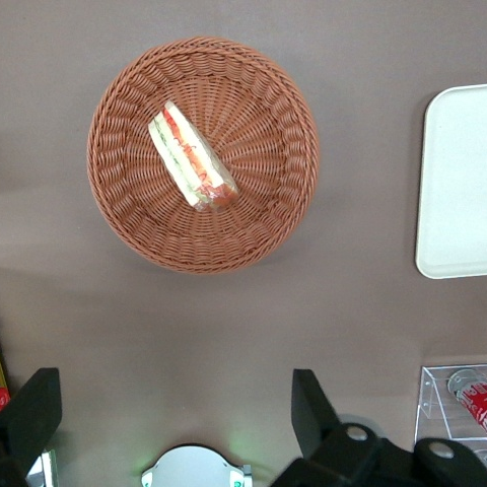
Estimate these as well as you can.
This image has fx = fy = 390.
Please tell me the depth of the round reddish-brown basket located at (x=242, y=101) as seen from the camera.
That's 50.6 centimeters.
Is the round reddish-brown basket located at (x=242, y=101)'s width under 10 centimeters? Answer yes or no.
no
